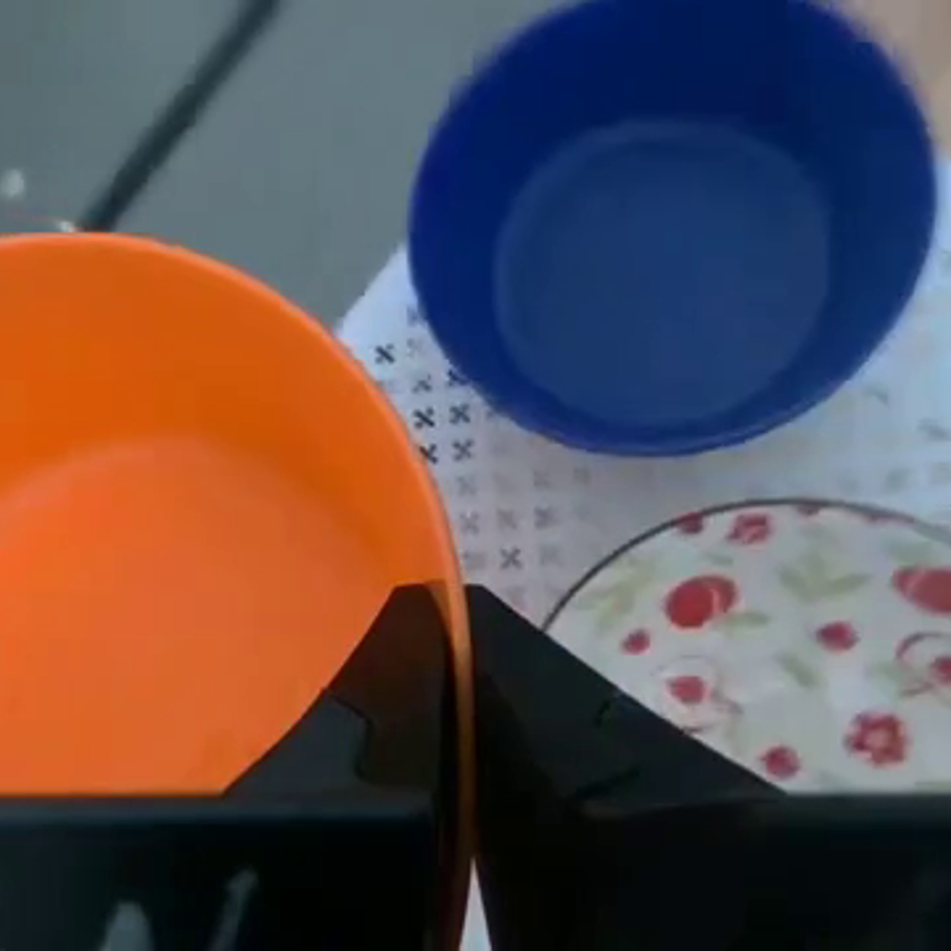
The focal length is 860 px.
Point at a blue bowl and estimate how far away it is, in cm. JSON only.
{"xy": [672, 202], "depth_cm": 24.5}
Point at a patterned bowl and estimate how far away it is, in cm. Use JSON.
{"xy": [814, 630], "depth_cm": 21.3}
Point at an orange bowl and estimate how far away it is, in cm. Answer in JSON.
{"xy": [14, 540], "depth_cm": 14.7}
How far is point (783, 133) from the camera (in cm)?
22.9
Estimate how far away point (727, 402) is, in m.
0.229
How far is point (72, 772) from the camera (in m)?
0.138
